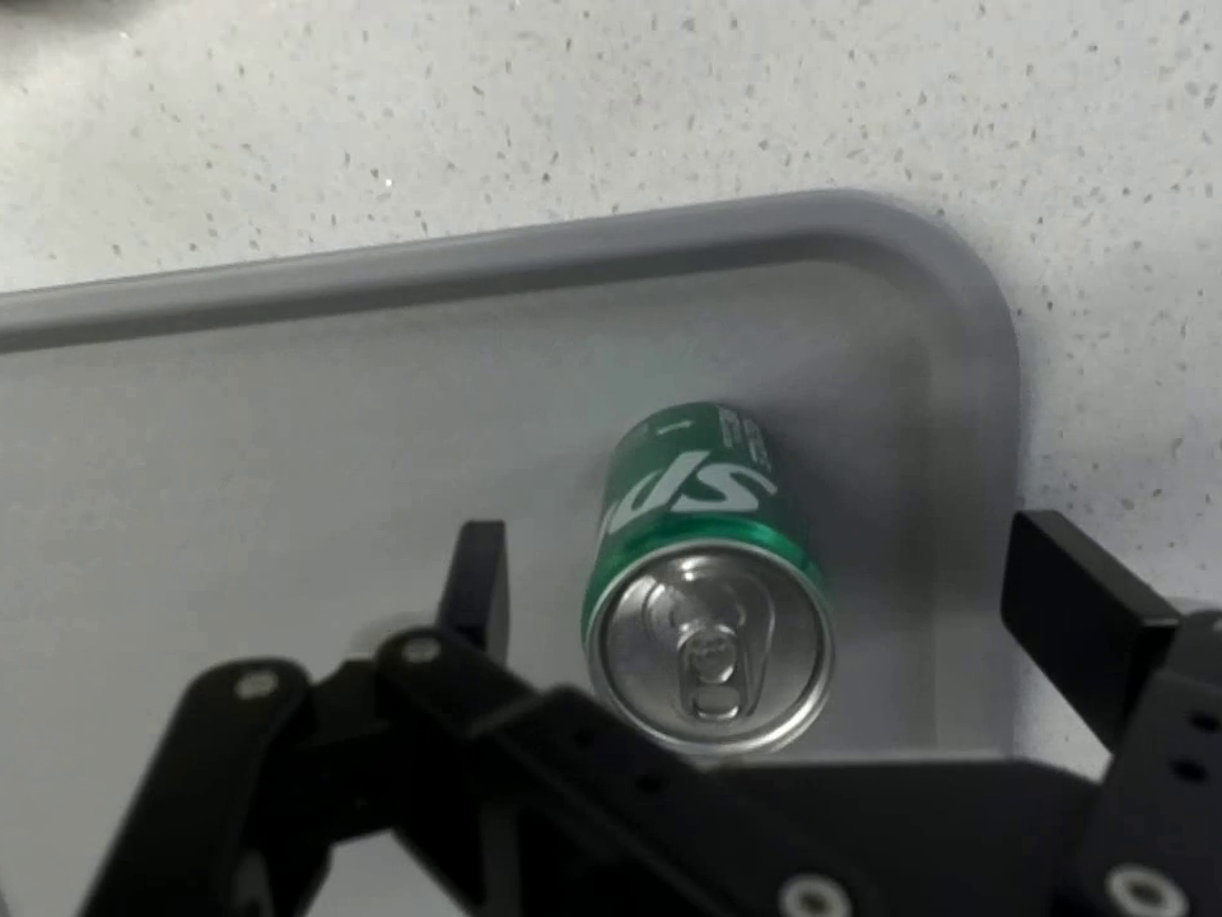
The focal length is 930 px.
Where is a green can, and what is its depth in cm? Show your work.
Position in the image: (707, 632)
Opposite edges: (585, 607), (812, 558)
Span in the image = sqrt((812 - 585)**2 + (607 - 558)**2) = 232 px
True span ~ 4.9 cm
Distance from the camera = focal length * true span / span in the image = 930 * 4.9 / 232 = 19.6 cm
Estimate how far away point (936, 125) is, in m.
0.256
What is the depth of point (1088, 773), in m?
0.317
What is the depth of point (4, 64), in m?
0.277
